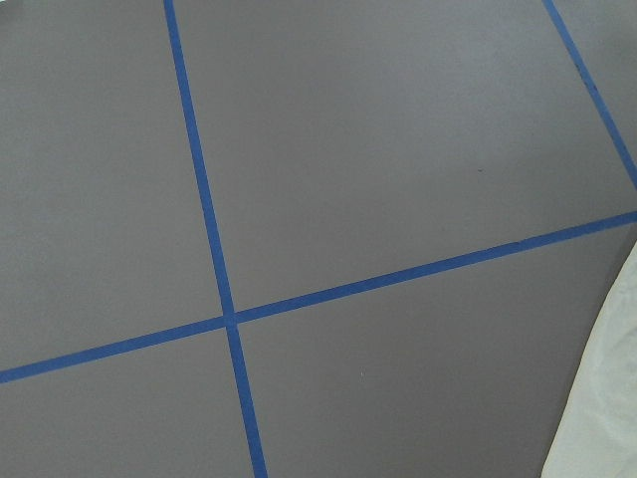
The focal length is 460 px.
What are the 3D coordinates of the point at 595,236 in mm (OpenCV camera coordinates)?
(253, -5, 423)

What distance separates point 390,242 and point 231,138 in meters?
0.182

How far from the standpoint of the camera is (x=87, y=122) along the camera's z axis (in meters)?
0.451

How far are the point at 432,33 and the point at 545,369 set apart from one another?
34.8cm

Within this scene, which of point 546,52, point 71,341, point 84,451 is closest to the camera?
point 84,451

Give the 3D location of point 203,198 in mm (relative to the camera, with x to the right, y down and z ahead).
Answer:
(-107, -40, 429)

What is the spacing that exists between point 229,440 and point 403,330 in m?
0.169

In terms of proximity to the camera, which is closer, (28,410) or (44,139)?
(28,410)

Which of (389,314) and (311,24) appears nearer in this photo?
(389,314)

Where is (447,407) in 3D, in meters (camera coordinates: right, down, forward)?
(0.105, 0.136, 0.379)

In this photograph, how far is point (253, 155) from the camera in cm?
44.2

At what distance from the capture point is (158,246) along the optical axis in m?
0.415

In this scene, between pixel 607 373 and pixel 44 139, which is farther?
pixel 44 139

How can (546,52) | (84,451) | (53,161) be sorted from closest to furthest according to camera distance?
1. (84,451)
2. (53,161)
3. (546,52)

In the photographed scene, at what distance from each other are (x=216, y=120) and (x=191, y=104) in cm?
3.2

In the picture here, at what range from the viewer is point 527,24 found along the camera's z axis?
1.609 ft

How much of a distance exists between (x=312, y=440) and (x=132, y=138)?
32.0cm

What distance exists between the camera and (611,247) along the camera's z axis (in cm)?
42.0

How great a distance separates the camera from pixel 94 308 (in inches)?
15.70

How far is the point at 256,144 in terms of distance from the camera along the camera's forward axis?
1.462 feet

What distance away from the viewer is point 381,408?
378 mm

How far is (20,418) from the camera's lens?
0.373 meters

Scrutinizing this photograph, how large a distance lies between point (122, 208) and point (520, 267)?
1.194ft
